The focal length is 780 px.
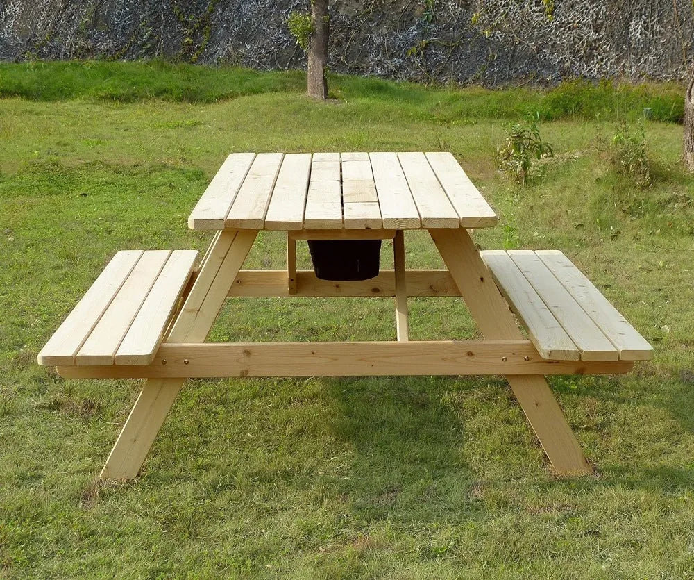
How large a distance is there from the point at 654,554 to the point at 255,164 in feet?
7.20

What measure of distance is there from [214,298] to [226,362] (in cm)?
25

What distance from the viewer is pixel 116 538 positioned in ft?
7.92

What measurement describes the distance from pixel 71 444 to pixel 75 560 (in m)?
0.73

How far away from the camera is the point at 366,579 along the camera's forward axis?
226 cm

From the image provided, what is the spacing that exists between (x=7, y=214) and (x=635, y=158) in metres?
4.93

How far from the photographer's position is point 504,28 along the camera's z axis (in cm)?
1326

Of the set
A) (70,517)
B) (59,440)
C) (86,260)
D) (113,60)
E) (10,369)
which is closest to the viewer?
(70,517)

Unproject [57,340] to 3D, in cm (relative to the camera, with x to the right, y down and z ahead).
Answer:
(-94, 17, 254)

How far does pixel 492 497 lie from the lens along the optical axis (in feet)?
8.61

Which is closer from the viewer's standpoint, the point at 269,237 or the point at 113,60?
the point at 269,237

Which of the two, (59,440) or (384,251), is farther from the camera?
(384,251)

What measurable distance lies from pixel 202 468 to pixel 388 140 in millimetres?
6379

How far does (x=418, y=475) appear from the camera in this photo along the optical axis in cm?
278

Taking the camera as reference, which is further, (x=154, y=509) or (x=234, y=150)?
(x=234, y=150)

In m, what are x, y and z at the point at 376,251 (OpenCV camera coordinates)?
(0.13, -0.17, 3.36)

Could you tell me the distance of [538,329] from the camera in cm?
270

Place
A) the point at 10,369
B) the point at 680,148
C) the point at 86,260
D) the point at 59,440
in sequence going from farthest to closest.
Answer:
the point at 680,148 → the point at 86,260 → the point at 10,369 → the point at 59,440

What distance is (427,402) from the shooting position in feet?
10.9

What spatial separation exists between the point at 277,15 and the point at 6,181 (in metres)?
8.52

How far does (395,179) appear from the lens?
10.1 feet

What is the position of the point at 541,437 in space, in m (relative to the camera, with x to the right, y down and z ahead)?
(0.69, 0.52, 2.76)

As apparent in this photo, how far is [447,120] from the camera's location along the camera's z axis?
34.0ft
